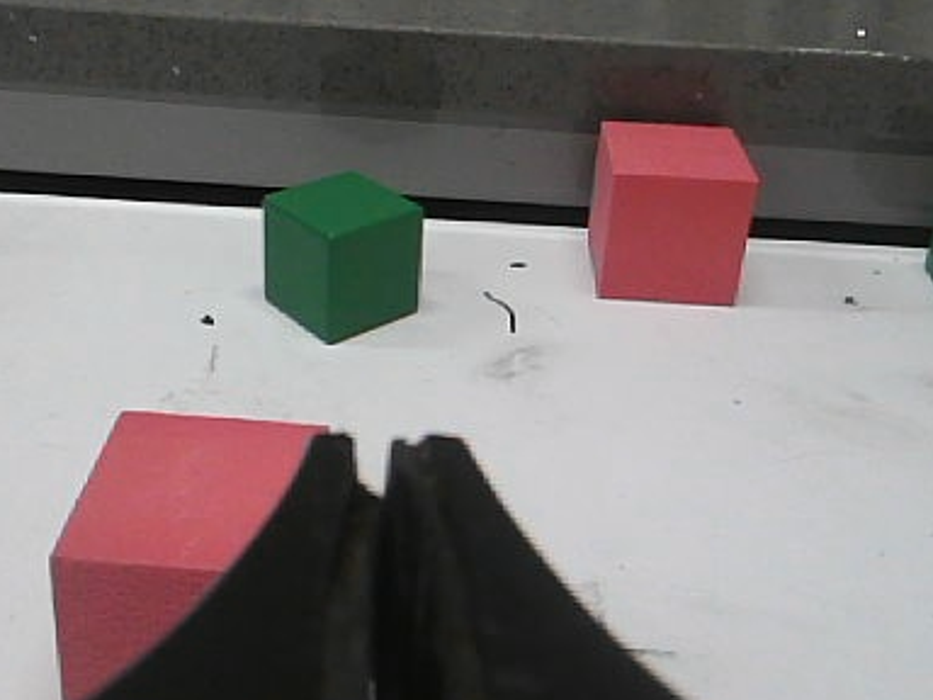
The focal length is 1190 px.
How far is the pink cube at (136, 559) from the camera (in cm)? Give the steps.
True size ≈ 7.5 cm
Endpoints: (61, 678), (225, 420)
Apparent size = sqrt((225 - 61)^2 + (678 - 420)^2) = 306 px
Distance = focal length * true size / apparent size = 1190 * 7.5 / 306 = 29.2 cm
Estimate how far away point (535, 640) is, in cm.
8.2
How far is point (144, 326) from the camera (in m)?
0.482
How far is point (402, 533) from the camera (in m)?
0.114
